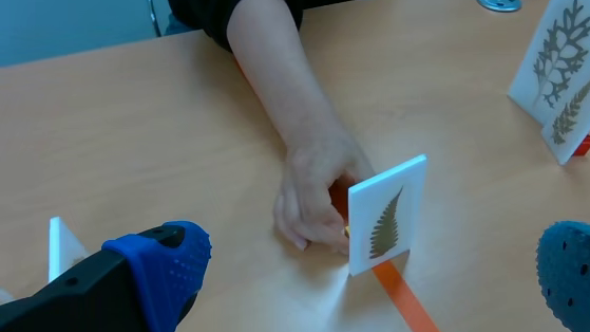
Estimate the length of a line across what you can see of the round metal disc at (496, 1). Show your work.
Physical size ≈ 7.2 cm
Edge pixels: (478, 1), (520, 1)
Size in the image = 520 − 478 = 42 px
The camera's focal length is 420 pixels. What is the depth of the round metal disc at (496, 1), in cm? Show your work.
Distance from the camera = focal length × physical size ÷ size in the image = 420 × 7.2 ÷ 42 = 72.0 cm
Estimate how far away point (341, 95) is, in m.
0.508
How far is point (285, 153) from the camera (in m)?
0.442
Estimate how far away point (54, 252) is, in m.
0.246
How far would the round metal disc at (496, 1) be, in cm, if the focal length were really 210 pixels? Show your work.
Distance from the camera = focal length × physical size ÷ size in the image = 210 × 7.2 ÷ 42 = 36.0 cm
